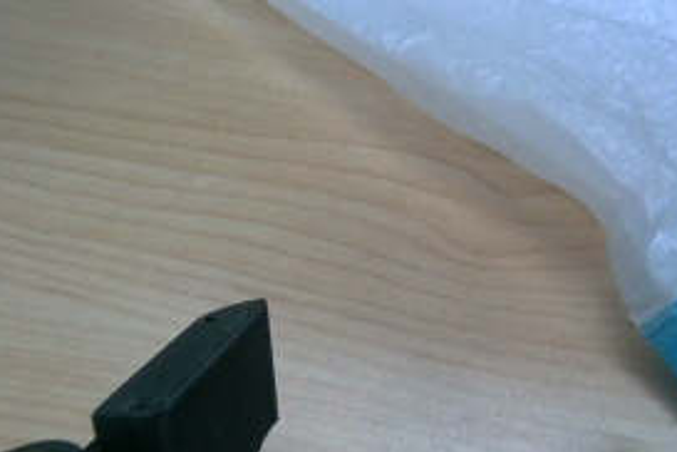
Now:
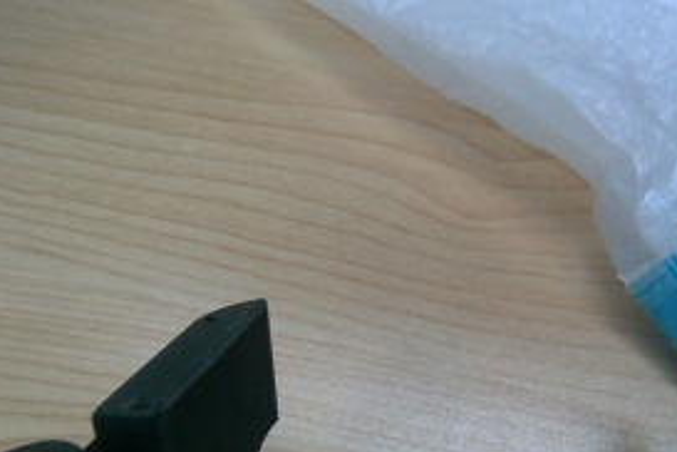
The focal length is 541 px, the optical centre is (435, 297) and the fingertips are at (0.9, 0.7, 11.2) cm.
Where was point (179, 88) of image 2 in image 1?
[191, 123]
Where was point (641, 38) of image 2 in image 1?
[649, 73]
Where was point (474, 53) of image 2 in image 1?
[483, 91]
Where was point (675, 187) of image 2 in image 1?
out of view
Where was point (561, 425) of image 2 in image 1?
out of view
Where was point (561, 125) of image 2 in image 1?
[571, 164]
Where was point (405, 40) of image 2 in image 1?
[414, 78]
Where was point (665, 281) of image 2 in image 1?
out of view
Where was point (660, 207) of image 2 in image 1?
[671, 248]
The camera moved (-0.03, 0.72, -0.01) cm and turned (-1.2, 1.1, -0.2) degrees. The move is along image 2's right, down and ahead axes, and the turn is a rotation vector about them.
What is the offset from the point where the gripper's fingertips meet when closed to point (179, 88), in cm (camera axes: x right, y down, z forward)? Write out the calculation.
Match in image 1: (191, 123)
Lens distortion: small
Without the rotation = (191, 123) rotated by (1.2, -1.1, 0.2) degrees = (177, 108)
Parallax in y = 108 - 88 = 20 px
Pixels from centre = 108 - 297 = -189 px
Depth = (focal length * move down - pixels from centre * move ahead) / parallax = (541 * 0.72 - (-189) * (-0.01)) / 20 = (389.52 - 1.89) / 20 = 387.63 / 20 = 19.4 cm
Right of the camera = (x - centre x) * depth / focal length = (179 - 435) * 19.4 / 541 = -9.2 cm
Down from the camera = (y - centre y) * depth / focal length = (88 - 297) * 19.4 / 541 = -7.5 cm
Offset = (right, down, depth) - fingertips = (-9.2, -7.5, 19.4) - (0.9, 0.7, 11.2) = (-10.1, -8.2, 8.2) cm
Between the fingers? no
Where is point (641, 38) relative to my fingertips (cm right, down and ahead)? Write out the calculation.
Match in image 1: (649, 73)
Lens distortion: small
Without the rotation = (649, 73) rotated by (1.2, -1.1, 0.2) degrees = (640, 62)
Parallax in y = 62 - 38 = 24 px
Pixels from centre = 62 - 297 = -235 px
Depth = (focal length * move down - pixels from centre * move ahead) / parallax = (541 * 0.72 - (-235) * (-0.01)) / 24 = (389.52 - 2.35) / 24 = 387.17 / 24 = 16.1 cm
Right of the camera = (x - centre x) * depth / focal length = (641 - 435) * 16.1 / 541 = 6.1 cm
Down from the camera = (y - centre y) * depth / focal length = (38 - 297) * 16.1 / 541 = -7.7 cm
Offset = (right, down, depth) - fingertips = (6.1, -7.7, 16.1) - (0.9, 0.7, 11.2) = (5.2, -8.4, 4.9) cm
Between the fingers? no
